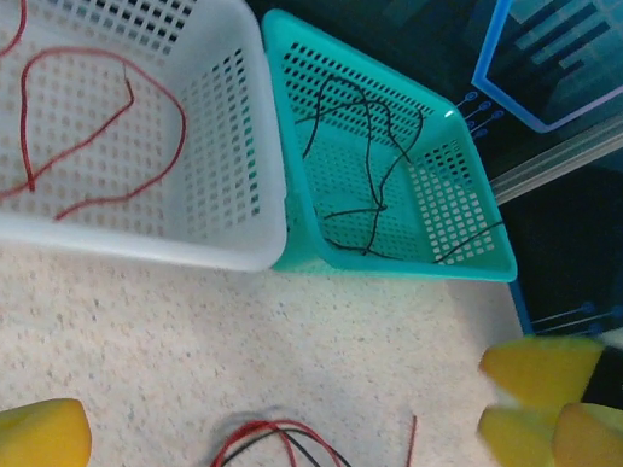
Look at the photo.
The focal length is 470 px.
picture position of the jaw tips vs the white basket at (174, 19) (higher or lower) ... lower
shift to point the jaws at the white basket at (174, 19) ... left by 5 inches and up by 3 inches
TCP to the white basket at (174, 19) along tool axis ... 15 inches
